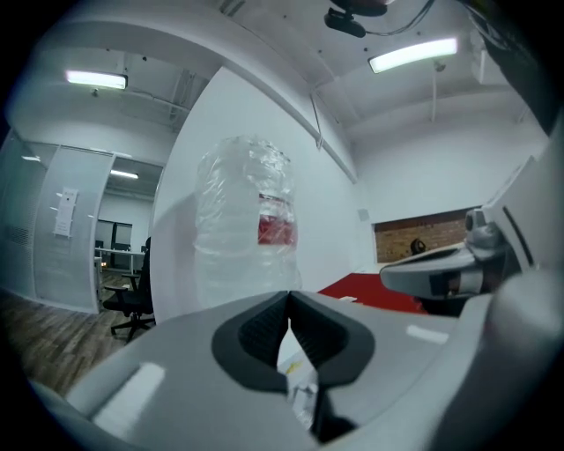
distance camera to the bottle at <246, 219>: 0.24 metres
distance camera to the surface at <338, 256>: 1.16 metres
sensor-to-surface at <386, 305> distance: 0.49 metres
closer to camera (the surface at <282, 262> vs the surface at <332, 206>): the surface at <282, 262>
